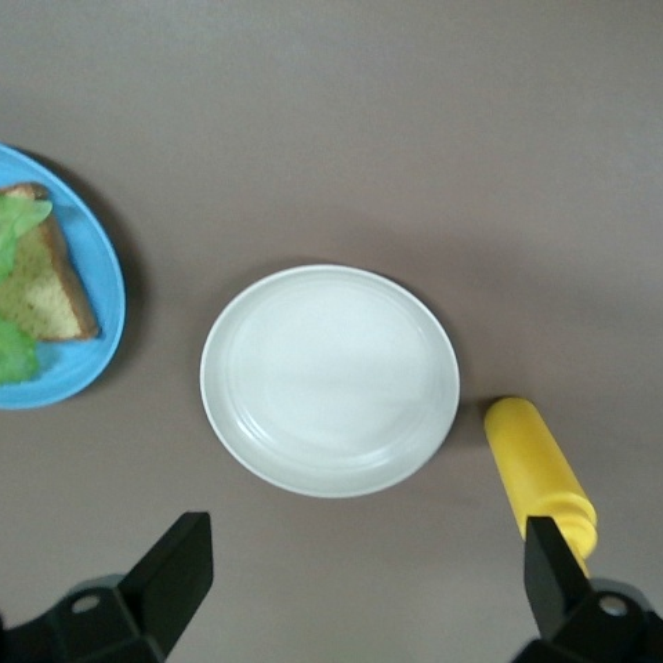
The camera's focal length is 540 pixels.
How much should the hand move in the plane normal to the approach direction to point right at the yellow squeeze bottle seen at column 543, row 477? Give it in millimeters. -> right by 100 mm; down by 55 mm
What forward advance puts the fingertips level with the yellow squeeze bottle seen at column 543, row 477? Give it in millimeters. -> 179 mm
